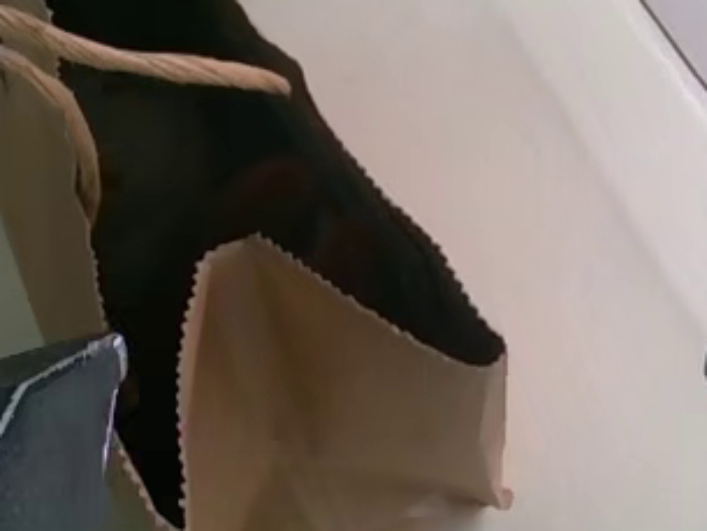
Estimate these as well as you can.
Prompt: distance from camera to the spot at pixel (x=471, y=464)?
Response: 0.220 meters

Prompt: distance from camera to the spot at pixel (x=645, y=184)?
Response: 0.307 meters

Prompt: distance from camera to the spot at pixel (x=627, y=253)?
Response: 0.294 meters

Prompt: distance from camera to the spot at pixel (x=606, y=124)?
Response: 0.318 meters

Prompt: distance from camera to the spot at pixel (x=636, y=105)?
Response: 0.321 meters

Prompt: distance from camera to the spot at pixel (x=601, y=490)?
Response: 0.250 meters

